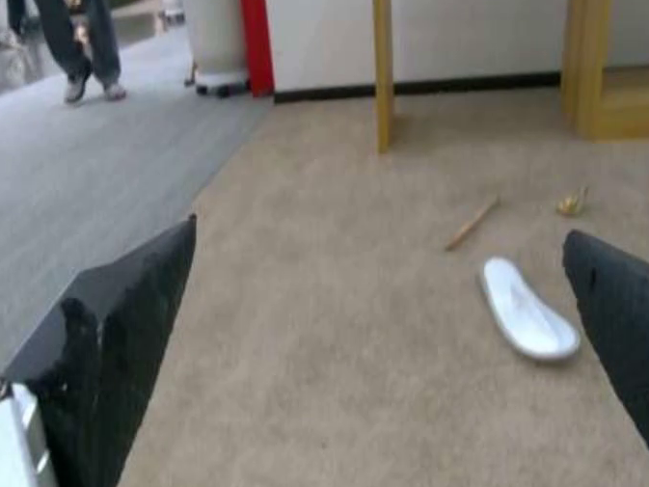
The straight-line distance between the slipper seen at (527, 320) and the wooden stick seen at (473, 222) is 0.34 m.
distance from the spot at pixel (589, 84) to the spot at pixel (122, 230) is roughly 1.44 m
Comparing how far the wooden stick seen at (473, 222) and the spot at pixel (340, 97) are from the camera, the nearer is the wooden stick seen at (473, 222).
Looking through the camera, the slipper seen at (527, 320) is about 0.78 m away.
